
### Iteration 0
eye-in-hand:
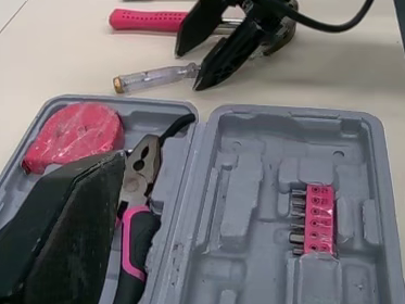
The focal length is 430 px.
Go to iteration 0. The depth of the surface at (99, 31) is 41 cm.
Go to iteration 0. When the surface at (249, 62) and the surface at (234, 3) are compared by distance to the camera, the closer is the surface at (234, 3).

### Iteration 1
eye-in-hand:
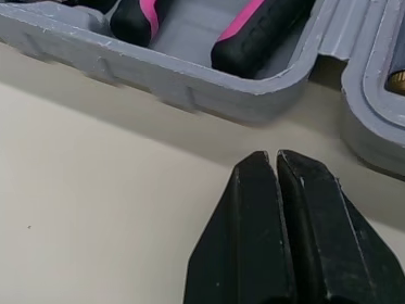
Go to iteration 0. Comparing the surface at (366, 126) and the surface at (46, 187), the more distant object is the surface at (366, 126).
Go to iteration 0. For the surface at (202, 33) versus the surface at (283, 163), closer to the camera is the surface at (283, 163).
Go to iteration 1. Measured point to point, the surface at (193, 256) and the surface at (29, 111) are 8 cm apart.
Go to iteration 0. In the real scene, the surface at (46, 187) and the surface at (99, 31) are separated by 36 cm, point to point.
